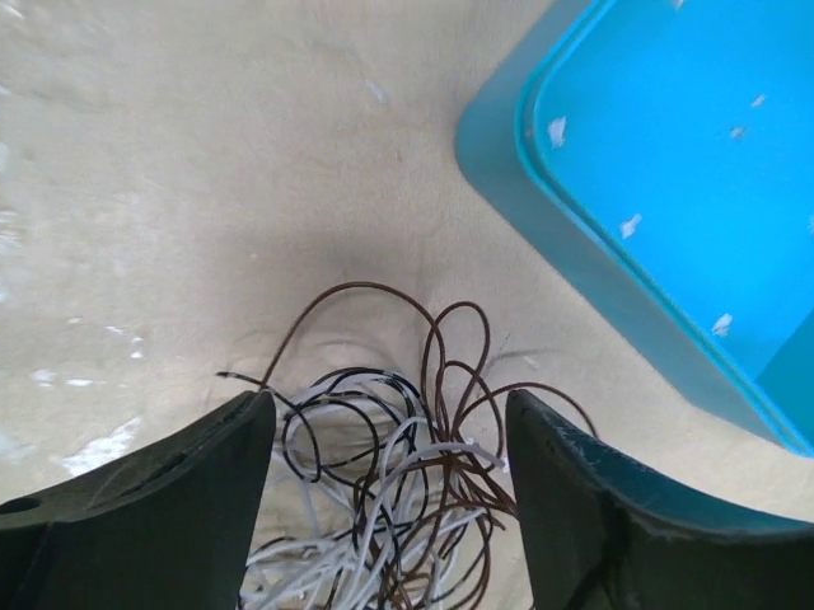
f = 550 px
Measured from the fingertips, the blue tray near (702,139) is 6.8 in away.
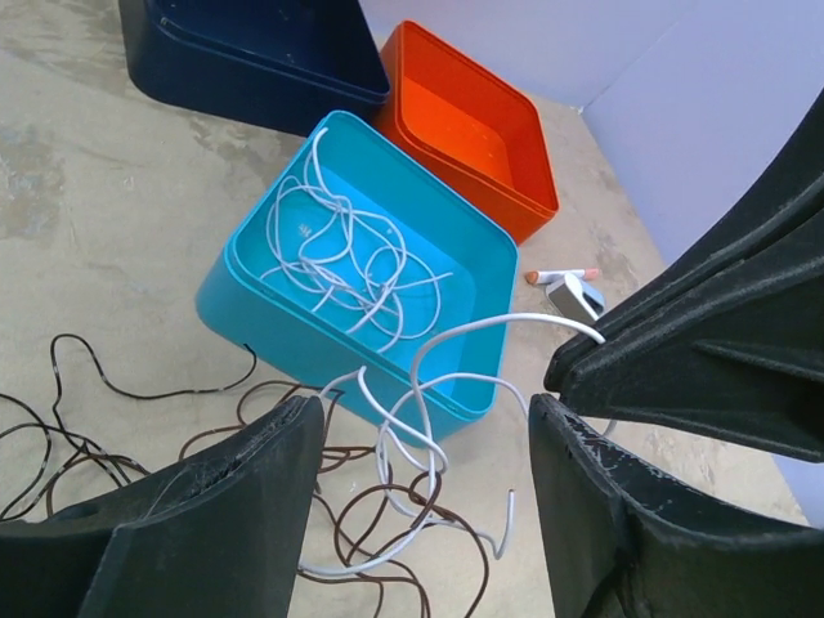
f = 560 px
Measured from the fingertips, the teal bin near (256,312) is 7.3 in away.
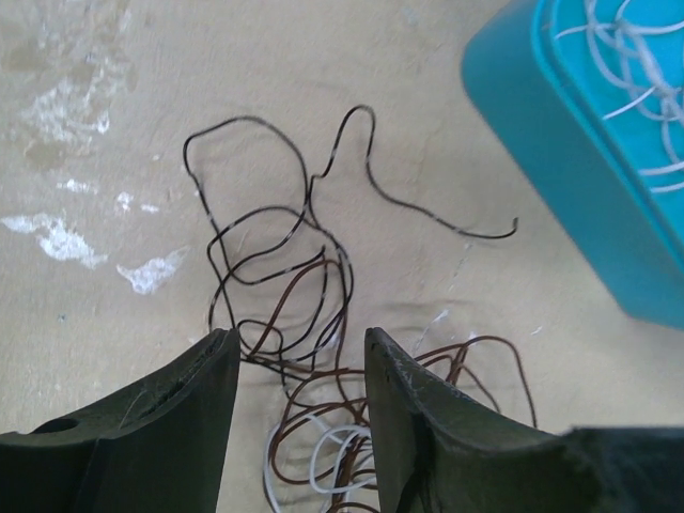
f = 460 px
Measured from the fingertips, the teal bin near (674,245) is 6.2 in away.
